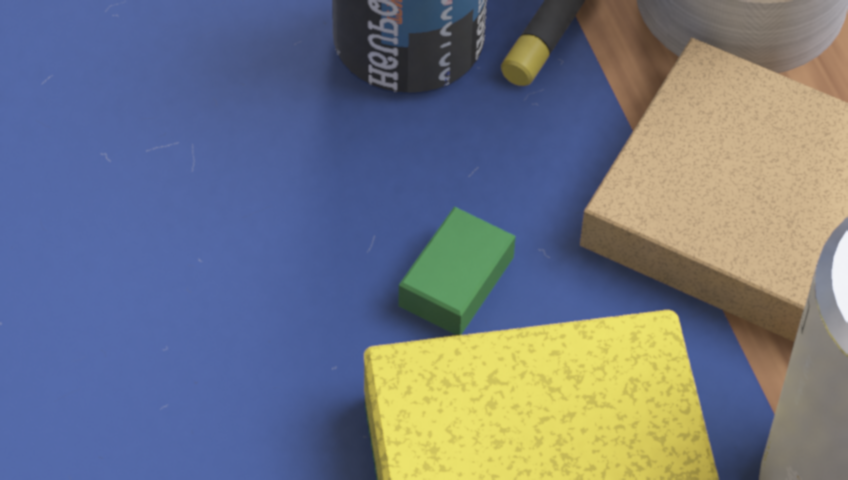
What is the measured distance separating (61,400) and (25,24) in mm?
155

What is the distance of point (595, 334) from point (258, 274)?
11.9cm

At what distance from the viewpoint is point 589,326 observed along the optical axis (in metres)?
0.731

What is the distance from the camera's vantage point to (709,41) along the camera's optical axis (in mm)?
816

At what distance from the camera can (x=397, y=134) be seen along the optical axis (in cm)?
81.1

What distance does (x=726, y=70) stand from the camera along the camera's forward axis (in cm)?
80.1

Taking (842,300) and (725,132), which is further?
(725,132)

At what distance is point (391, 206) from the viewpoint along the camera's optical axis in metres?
0.794

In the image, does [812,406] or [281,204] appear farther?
[281,204]

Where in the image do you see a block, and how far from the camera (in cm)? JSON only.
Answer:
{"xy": [456, 271], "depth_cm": 76.2}

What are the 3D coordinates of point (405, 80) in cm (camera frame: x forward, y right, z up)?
(80.9, -0.6, 5.4)

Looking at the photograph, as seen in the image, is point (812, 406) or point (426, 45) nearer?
point (812, 406)

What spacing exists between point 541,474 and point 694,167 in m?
0.132

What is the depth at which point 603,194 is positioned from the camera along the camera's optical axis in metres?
0.771

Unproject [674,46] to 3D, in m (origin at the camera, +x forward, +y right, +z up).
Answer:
(0.829, 0.088, 0.068)

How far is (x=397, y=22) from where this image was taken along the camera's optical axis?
78.4cm

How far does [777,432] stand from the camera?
27.43 inches

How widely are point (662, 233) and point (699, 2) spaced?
90 millimetres
